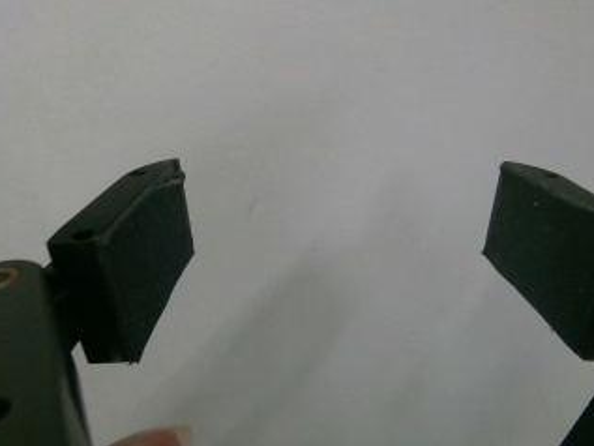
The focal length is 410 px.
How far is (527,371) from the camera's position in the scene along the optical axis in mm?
133

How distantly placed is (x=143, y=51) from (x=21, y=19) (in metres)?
0.066

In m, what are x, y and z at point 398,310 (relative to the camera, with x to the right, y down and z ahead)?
(0.036, 0.031, 0.143)

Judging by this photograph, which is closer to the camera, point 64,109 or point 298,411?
point 298,411

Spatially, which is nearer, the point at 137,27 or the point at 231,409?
the point at 231,409

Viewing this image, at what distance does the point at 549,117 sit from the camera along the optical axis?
0.587ft

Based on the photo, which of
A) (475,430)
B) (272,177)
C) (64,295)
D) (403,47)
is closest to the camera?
(64,295)

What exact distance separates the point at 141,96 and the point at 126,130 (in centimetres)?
1.9

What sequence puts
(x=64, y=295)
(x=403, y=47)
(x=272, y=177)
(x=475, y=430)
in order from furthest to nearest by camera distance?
(x=403, y=47)
(x=272, y=177)
(x=475, y=430)
(x=64, y=295)

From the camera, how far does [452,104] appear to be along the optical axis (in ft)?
0.596

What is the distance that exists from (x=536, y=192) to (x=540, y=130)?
0.361 ft

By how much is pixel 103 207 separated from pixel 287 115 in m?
0.113

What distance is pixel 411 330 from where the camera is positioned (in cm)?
14.0

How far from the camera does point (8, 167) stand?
0.169 meters

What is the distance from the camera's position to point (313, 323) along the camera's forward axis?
141 mm

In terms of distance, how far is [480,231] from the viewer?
15.5 cm

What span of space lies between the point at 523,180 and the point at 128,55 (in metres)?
0.181

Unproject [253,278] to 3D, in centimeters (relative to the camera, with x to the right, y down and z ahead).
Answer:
(-1.5, 2.0, 14.8)

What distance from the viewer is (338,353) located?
137mm

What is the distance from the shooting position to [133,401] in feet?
0.430

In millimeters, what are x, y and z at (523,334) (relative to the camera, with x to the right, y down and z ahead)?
(80, 39, 138)

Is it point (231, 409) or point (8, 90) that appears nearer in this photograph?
point (231, 409)

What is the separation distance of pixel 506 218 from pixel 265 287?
0.083 metres
